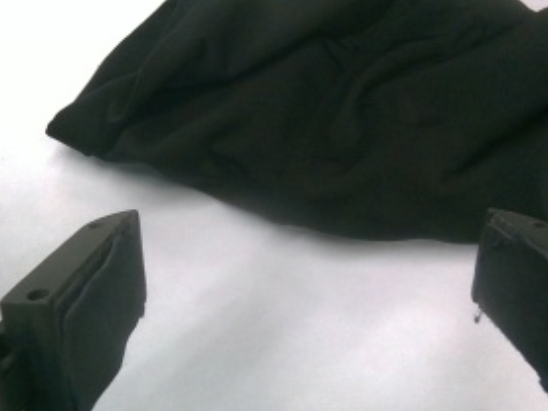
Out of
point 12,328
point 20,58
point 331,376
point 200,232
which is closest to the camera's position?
point 12,328

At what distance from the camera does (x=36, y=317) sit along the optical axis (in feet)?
0.207

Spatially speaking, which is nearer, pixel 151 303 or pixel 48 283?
pixel 48 283

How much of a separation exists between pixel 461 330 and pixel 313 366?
0.177 feet

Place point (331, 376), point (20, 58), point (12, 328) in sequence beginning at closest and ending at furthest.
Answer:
point (12, 328) < point (331, 376) < point (20, 58)

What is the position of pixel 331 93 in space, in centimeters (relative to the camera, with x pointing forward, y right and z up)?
(18.6, 2.5, 4.8)

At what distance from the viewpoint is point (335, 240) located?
0.529ft

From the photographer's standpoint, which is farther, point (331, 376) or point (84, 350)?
point (331, 376)

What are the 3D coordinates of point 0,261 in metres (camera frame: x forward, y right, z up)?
(0.145, -0.095, -0.019)

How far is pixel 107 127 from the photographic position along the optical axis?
0.167m

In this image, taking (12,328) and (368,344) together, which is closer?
(12,328)

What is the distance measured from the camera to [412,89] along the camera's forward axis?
0.190 metres

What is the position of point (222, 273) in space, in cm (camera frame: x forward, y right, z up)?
(15.1, -1.8, -2.4)

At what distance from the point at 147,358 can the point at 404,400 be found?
3.22 inches

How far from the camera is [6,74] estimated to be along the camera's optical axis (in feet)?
0.623

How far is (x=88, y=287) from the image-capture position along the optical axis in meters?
0.072

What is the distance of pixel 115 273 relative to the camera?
0.083 meters

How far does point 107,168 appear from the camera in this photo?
0.554ft

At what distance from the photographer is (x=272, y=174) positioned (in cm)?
16.4

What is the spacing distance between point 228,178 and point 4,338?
0.107 metres

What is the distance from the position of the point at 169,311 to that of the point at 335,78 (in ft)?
0.398

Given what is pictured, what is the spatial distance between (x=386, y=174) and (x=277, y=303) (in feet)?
0.215

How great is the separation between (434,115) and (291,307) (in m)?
0.103
